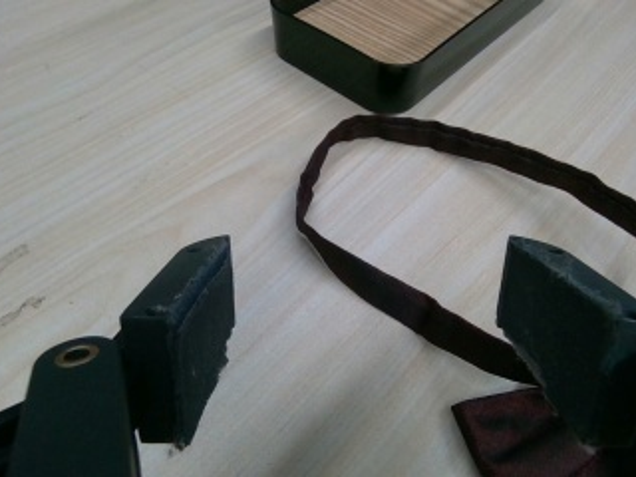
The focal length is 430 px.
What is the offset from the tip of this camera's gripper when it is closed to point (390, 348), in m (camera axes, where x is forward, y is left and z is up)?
(0.045, -0.014, -0.033)

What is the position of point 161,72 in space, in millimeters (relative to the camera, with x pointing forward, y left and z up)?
(244, 87, 93)

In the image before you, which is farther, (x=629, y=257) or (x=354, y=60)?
(x=354, y=60)

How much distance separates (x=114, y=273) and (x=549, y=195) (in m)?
0.195

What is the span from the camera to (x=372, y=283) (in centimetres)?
16.7

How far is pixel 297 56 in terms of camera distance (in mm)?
241

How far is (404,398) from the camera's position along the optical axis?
14.9 centimetres

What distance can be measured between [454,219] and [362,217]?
4.1 centimetres

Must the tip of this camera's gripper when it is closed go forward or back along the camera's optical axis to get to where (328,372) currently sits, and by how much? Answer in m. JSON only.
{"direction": "forward", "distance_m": 0.040}

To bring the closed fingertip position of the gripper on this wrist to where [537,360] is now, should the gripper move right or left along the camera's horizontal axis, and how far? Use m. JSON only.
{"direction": "right", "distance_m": 0.032}

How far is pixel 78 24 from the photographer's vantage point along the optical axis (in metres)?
0.268

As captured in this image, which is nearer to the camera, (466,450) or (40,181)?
(466,450)

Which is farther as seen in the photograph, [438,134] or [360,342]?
[438,134]

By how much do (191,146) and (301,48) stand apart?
81 millimetres

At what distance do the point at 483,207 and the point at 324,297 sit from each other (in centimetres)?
8.6

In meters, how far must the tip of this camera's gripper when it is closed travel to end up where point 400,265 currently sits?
0.068

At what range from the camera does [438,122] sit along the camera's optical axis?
21.4 cm

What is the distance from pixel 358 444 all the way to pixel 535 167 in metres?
0.146

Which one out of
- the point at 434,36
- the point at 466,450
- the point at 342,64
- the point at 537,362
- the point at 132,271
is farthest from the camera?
the point at 434,36

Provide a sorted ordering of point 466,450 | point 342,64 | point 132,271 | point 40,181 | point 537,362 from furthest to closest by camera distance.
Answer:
point 342,64, point 40,181, point 132,271, point 466,450, point 537,362

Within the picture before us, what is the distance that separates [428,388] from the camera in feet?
0.493

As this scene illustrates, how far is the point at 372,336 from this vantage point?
161 mm

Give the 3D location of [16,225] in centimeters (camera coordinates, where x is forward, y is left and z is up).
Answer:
(18.5, 12.7, 0.5)

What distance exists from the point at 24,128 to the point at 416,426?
22.7 centimetres

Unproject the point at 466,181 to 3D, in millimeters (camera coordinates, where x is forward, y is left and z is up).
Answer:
(204, -71, 27)

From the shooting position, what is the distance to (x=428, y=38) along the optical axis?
0.827 ft

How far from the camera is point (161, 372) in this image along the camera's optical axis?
0.069 meters
